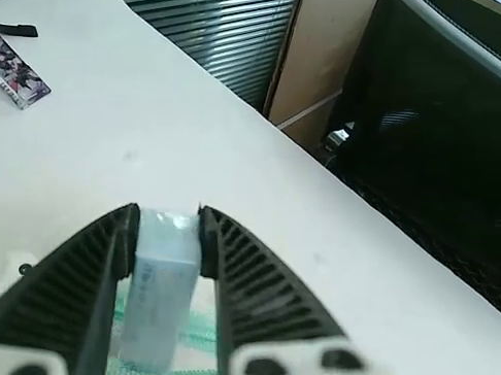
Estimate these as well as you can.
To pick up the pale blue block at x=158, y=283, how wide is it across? about 0.018 m
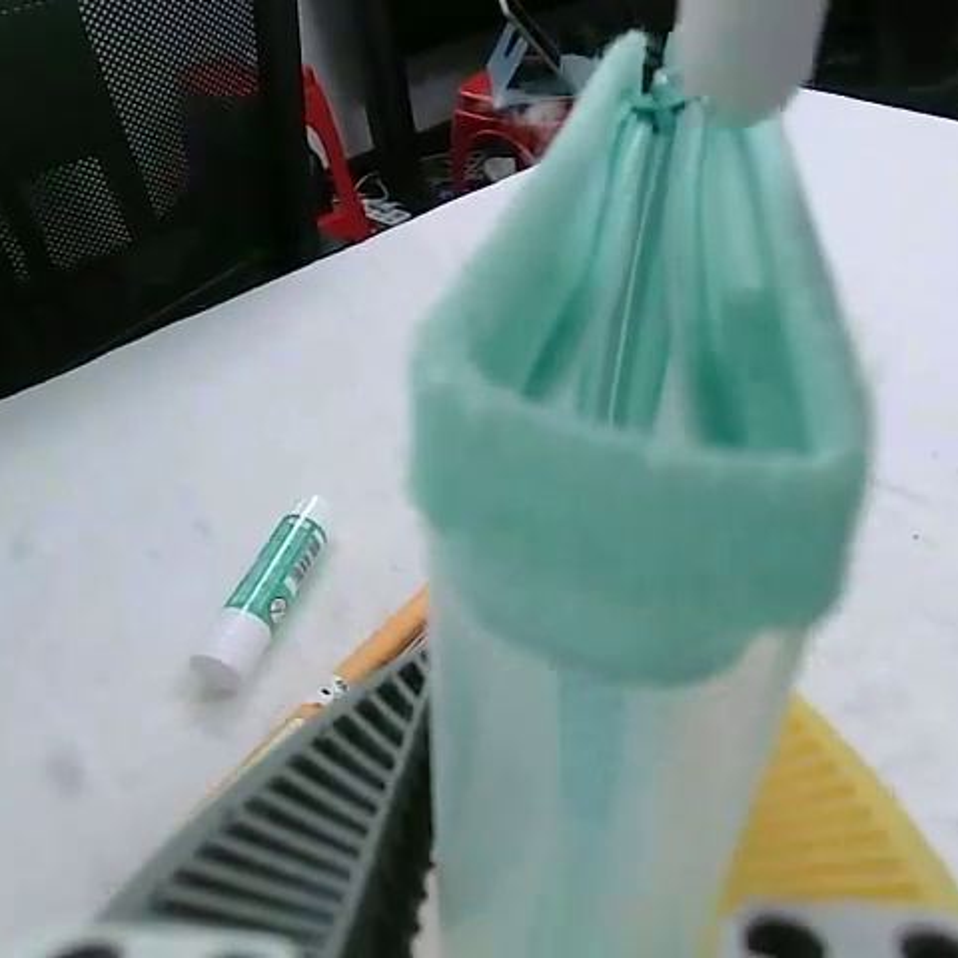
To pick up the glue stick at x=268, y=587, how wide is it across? about 0.021 m
